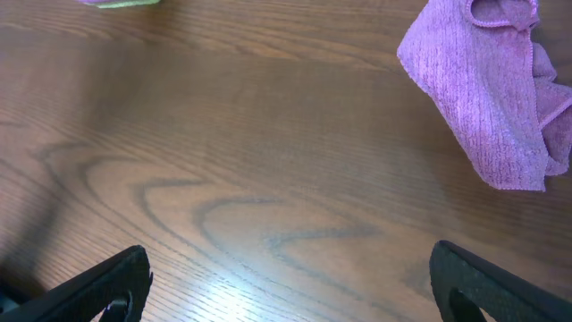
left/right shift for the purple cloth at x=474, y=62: Right by 0.164 m.
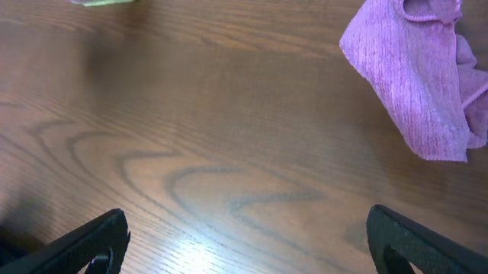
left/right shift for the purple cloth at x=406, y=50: Right by 0.165 m.
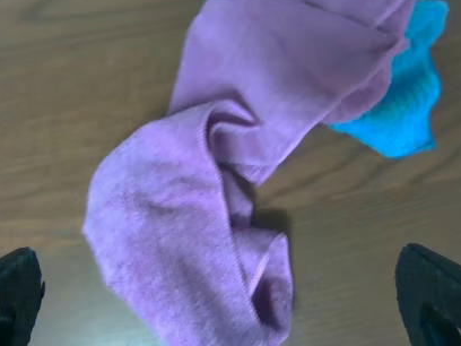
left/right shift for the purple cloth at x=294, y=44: Right by 0.059 m.
